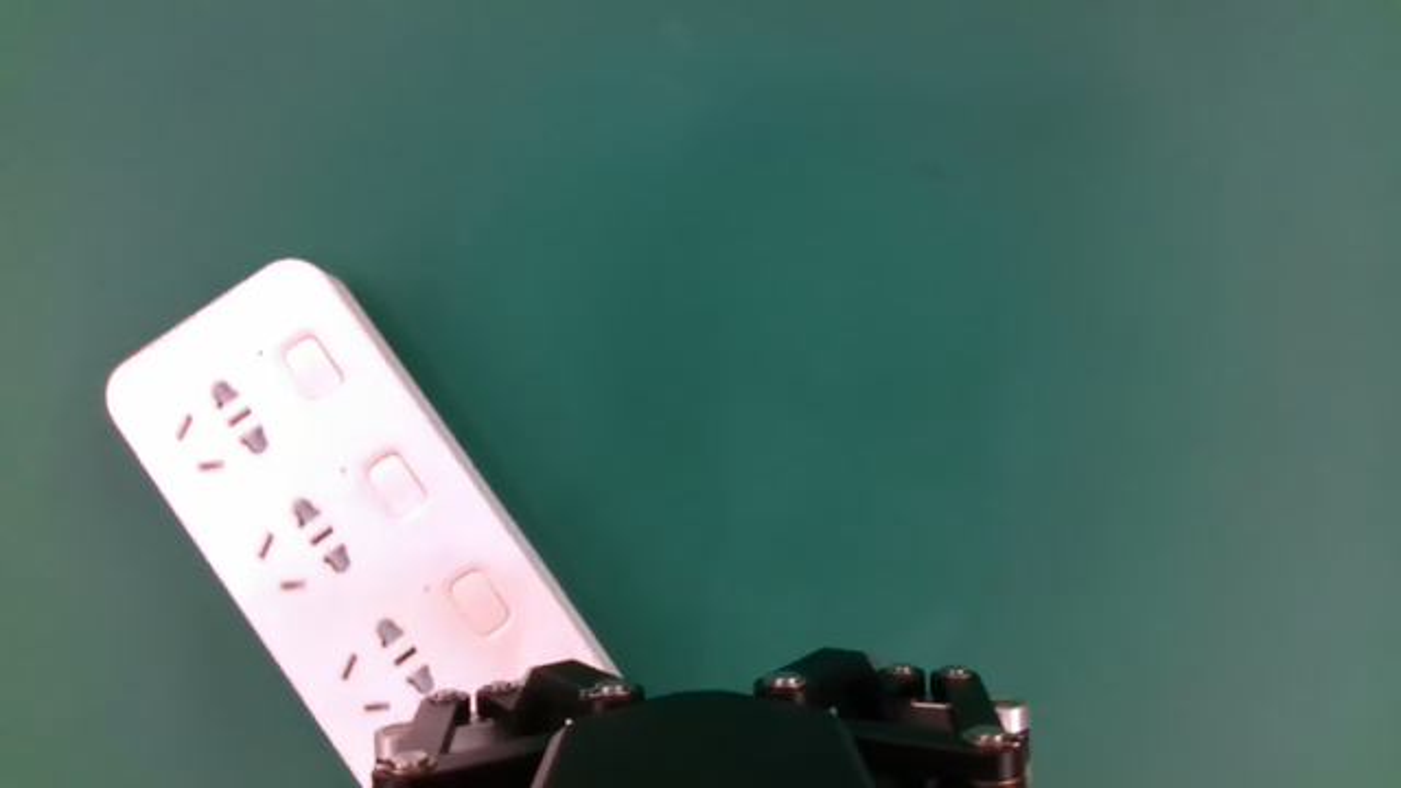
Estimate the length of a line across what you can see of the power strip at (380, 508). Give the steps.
Physical size ≈ 7.6 cm
Edge pixels: (239, 604), (464, 451)
Size in pixels = √((464 − 239)² + (604 − 451)²) = 272 px
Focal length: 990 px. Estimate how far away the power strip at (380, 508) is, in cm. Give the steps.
Depth = focal length × physical size / size in pixels = 990 × 7.6 / 272 = 27.7 cm
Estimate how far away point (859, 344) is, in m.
0.325
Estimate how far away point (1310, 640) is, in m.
0.321
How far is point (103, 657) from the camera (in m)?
0.307
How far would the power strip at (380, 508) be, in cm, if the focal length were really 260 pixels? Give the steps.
Depth = focal length × physical size / size in pixels = 260 × 7.6 / 272 = 7.3 cm
